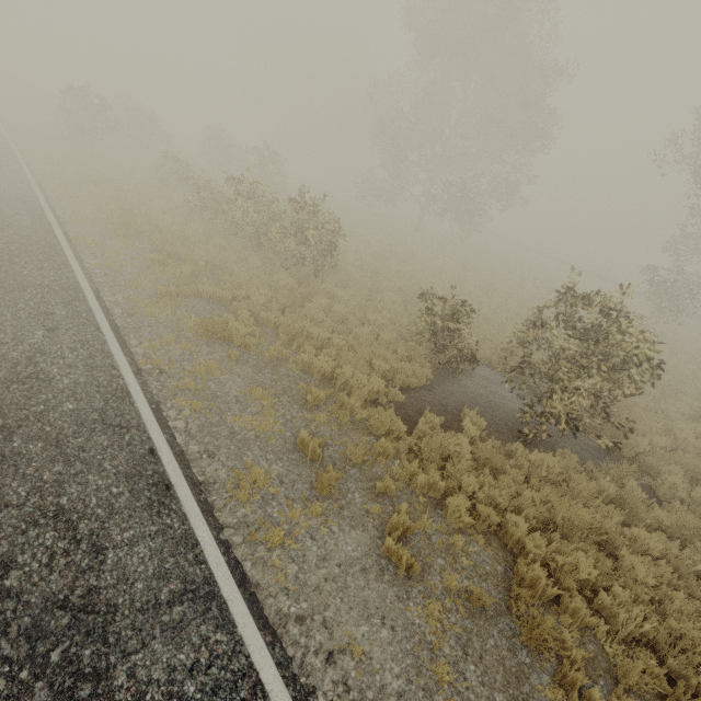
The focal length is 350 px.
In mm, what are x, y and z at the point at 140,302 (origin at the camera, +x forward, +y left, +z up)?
(8719, 5218, 1185)

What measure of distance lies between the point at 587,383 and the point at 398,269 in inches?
473

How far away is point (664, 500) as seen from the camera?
8039 mm

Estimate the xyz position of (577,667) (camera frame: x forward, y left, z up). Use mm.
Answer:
(4277, -2774, -3870)

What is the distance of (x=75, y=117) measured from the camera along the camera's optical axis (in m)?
22.0

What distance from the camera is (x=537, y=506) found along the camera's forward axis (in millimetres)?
6812

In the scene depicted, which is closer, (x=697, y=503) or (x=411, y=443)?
(x=411, y=443)

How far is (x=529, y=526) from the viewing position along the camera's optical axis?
6164 millimetres

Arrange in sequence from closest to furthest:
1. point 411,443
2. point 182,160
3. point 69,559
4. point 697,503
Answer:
point 69,559
point 411,443
point 697,503
point 182,160

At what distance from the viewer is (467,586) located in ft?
15.9

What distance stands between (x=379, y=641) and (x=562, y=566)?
3355mm

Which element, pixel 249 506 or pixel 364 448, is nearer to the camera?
pixel 249 506

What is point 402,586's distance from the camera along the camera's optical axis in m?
4.61

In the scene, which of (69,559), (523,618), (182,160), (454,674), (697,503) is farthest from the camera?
(182,160)

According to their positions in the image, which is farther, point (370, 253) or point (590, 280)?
point (590, 280)

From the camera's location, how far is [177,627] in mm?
3482

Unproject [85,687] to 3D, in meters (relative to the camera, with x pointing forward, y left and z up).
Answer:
(2.95, 2.23, -2.84)

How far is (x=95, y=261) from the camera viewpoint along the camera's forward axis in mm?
9781

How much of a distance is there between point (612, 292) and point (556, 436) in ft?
93.4

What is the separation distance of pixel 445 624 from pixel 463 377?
720 centimetres
